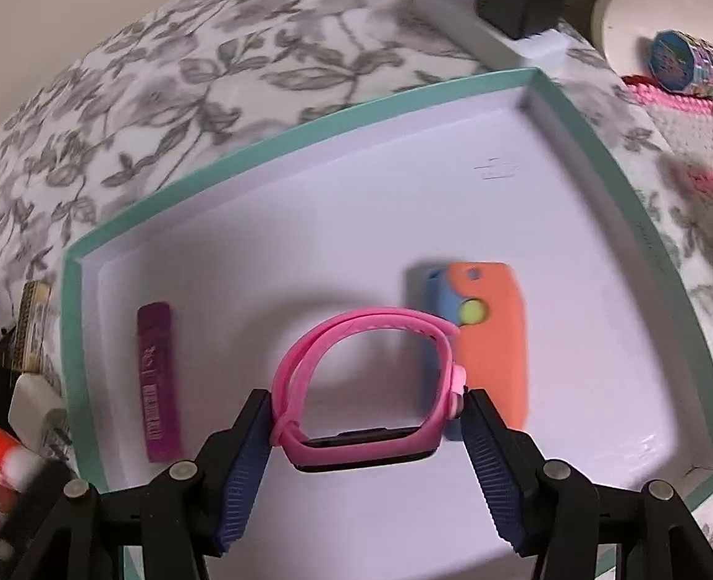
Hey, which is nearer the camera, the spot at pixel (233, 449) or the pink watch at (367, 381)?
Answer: the spot at pixel (233, 449)
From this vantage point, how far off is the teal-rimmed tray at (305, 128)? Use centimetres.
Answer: 17.2 cm
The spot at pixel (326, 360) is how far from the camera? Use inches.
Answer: 6.4 in
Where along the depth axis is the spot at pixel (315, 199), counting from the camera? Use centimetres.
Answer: 18.8 cm
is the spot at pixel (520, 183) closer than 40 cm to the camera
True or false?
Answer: true
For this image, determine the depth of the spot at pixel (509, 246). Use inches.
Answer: 6.6 in
